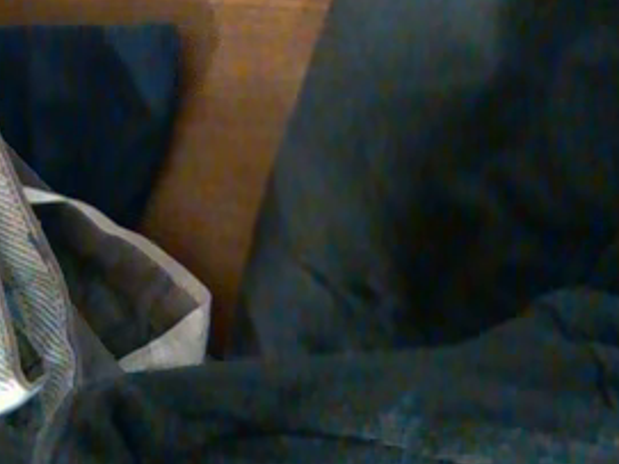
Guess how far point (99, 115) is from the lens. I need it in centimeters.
27.1 cm.
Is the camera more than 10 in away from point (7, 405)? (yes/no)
No.
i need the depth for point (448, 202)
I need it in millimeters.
265 mm.
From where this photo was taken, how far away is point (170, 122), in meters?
0.279 m.
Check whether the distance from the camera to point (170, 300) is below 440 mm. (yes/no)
Yes.
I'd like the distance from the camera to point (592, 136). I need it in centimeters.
25.6 cm.
